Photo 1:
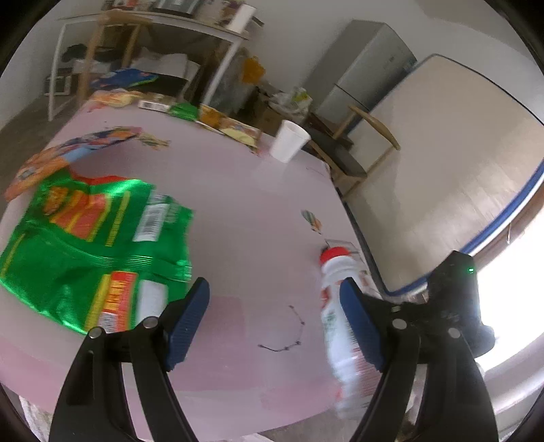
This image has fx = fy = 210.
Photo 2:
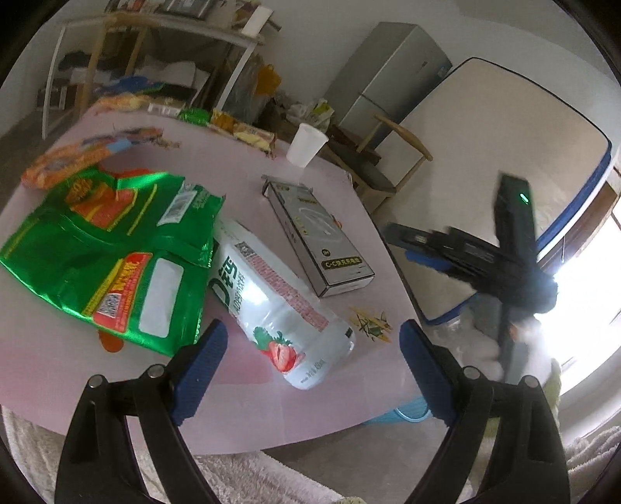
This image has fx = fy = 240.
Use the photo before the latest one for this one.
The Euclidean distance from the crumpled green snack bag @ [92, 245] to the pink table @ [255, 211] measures 22.7 cm.
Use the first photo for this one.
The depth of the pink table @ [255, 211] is 31.2 cm.
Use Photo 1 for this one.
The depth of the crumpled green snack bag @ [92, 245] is 14.0 cm.
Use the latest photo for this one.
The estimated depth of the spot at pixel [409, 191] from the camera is 147.1 cm.
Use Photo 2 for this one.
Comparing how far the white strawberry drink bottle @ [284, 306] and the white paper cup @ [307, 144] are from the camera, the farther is the white paper cup.
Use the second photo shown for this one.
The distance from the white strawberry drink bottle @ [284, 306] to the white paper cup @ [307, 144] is 39.7 cm.
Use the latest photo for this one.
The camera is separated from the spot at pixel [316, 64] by 163.9 cm.
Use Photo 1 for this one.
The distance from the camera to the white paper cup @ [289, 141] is 42.9 cm.
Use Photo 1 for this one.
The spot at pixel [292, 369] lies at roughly 18.5 cm from the camera.
